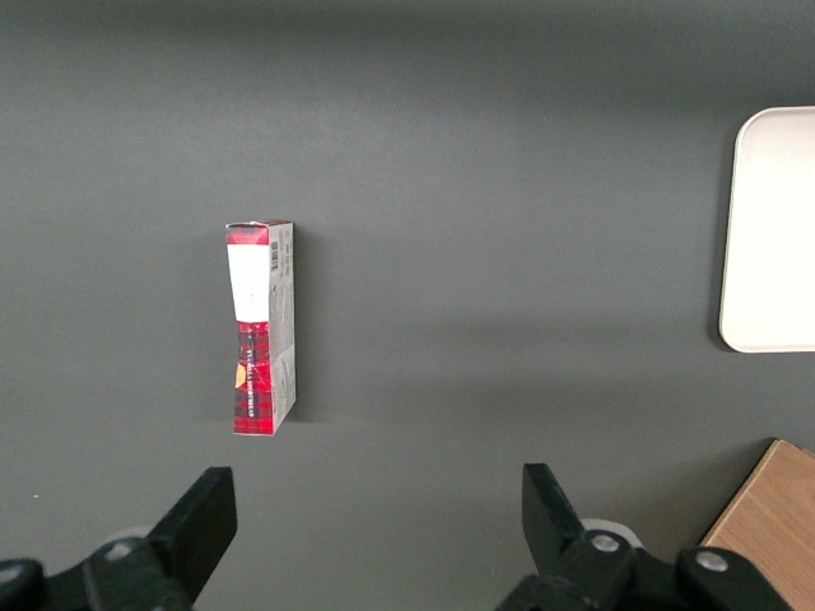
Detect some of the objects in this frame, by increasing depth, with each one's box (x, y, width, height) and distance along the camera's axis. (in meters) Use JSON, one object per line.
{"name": "red and white box", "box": [227, 220, 68, 215], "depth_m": 0.436}
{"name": "brown wooden block", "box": [702, 439, 113, 172], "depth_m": 0.543}
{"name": "white tray", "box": [719, 107, 96, 246], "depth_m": 0.549}

